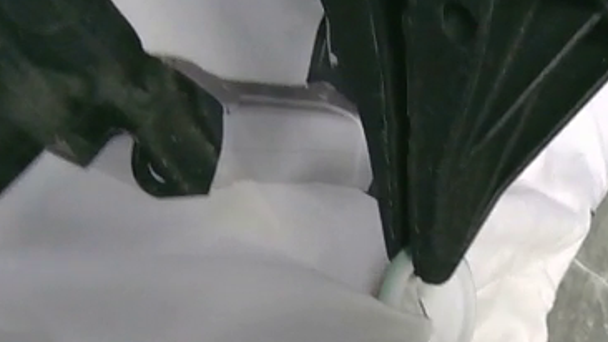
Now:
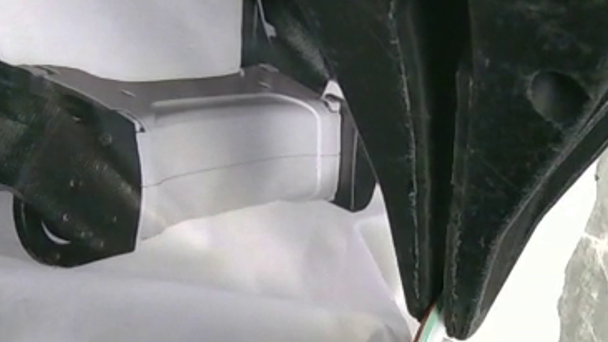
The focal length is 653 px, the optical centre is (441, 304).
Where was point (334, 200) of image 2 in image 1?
[368, 191]
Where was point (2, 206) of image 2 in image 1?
[125, 146]
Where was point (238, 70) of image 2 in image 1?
[304, 84]
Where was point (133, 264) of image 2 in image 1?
[206, 205]
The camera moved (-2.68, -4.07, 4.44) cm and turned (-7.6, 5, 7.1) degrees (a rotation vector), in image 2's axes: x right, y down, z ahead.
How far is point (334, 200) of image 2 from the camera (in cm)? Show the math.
In image 1: (368, 191)
Lens distortion: small
With the camera's turn undone = (368, 191) rotated by (7.6, -5, -7.1) degrees = (287, 111)
Disparity in y = 111 - 200 = -89 px
Pixels from centre = 111 - 304 = -193 px
Depth = (focal length × move down - pixels from centre × move ahead) / disparity = (653 × (-4.07) - (-193) × 4.44) / (-89) = (-2657.71 - (-856.92)) / (-89) = -1800.79 / (-89) = 20.2 cm
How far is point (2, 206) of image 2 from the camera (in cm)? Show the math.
In image 1: (125, 146)
Lens distortion: too large to triangulate
Depth by eye ≈ 14.4 cm
